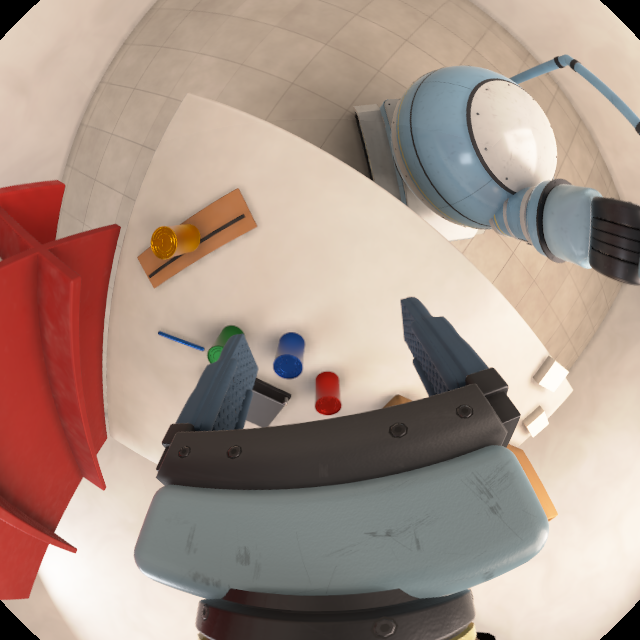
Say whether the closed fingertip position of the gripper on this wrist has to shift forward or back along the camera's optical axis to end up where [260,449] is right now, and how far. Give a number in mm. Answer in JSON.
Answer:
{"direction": "back", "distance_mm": 93}

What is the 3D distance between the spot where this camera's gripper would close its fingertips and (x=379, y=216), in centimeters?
40.0

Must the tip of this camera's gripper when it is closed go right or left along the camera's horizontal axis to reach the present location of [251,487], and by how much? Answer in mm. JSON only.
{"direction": "left", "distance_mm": 19}

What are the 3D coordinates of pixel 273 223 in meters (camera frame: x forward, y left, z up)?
(0.476, 0.092, 0.191)

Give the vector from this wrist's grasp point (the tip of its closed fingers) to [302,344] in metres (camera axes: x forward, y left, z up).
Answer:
(0.412, 0.042, -0.044)

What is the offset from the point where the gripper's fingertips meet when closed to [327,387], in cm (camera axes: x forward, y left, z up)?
(42.2, -1.4, -14.5)

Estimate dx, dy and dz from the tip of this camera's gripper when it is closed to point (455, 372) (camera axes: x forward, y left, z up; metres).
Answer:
(-0.073, -0.045, -0.009)

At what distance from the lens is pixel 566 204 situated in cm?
27.6

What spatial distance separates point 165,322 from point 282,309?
1.026 ft

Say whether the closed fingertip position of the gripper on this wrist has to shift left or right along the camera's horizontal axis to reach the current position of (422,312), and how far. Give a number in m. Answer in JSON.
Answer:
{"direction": "right", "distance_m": 0.049}

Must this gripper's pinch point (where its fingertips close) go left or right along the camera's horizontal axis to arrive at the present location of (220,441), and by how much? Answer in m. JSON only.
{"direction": "left", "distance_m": 0.032}

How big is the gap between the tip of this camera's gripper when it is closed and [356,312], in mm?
416

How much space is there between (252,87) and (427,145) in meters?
0.974

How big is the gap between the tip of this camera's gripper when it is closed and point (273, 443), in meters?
0.096

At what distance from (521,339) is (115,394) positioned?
136.9cm

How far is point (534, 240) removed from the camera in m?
0.389

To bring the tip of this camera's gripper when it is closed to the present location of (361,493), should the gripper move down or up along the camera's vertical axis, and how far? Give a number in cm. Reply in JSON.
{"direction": "down", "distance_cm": 2.5}

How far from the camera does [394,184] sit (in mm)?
943

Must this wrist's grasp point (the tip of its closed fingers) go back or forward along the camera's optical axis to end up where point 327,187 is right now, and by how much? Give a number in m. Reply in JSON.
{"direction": "forward", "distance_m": 0.293}

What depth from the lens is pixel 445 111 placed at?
0.391 metres
